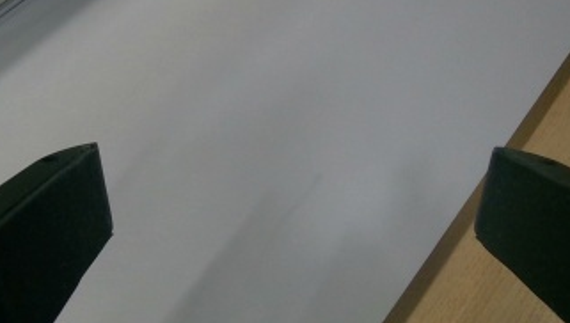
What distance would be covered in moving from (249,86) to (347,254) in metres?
0.083

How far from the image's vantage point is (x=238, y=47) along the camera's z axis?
0.180 metres

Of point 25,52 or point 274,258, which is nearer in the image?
point 274,258

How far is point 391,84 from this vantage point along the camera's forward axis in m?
0.160

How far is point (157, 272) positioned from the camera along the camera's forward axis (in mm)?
131

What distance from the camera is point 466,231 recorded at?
0.144m

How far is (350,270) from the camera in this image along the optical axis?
0.411 feet

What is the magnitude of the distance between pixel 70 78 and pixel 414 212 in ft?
0.546

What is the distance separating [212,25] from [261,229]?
11.0cm

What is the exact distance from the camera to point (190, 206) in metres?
0.142

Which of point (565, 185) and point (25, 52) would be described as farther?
point (25, 52)

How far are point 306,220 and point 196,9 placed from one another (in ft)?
0.418

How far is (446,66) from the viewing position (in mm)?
162

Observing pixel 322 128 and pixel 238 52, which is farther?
pixel 238 52

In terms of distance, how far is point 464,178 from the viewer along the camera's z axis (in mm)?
137

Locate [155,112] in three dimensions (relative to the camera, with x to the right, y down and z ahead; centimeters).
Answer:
(-5.7, -2.1, 16.6)

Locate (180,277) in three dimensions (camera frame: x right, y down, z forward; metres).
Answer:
(-0.036, 0.040, 0.129)

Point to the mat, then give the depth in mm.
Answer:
(290, 89), 165 mm
